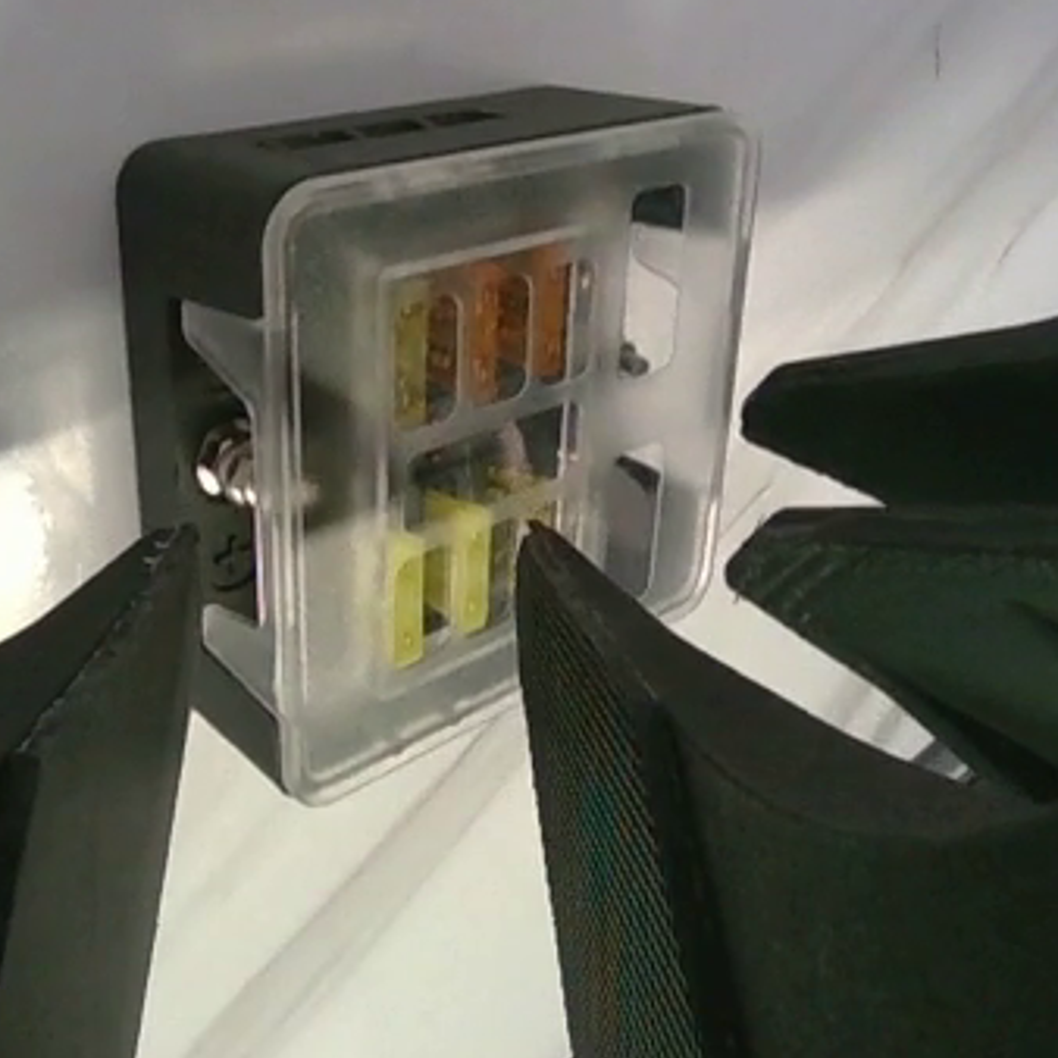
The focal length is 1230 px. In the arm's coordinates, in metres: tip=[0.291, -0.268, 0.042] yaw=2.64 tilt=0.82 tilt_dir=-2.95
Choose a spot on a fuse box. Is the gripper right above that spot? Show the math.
Fuse box: pixel (433, 439)
Spot straight below the gripper: (305, 540)
Gap right in the image: about 0.023 m
Gap up in the image: about 0.007 m
Image right, in the arm's axes = (cos(yaw), sin(yaw)) = (cos(2.64), sin(2.64)) = (-0.877, 0.481)
Image up, in the arm's axes = (-sin(yaw), cos(yaw)) = (-0.481, -0.877)
Move = gap right * image right + gap up * image up = 0.023 * (-0.877, 0.481) + 0.007 * (-0.481, -0.877) = (-0.024, 0.005) m
New position = tip + move = (0.291, -0.268) + (-0.024, 0.005) = (0.267, -0.263) m
Length of the move = sqrt((-0.024)^2 + 0.005^2) = 0.025 m
Lined up (within 0.02 m)? 0.025 >= 0.02, so no
